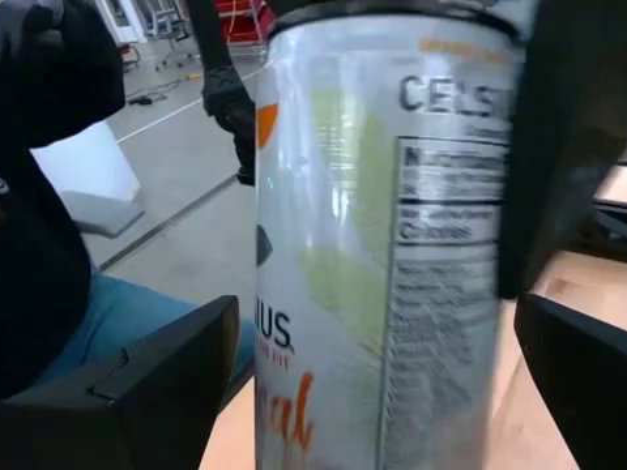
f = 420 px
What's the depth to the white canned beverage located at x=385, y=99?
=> 0.070 m
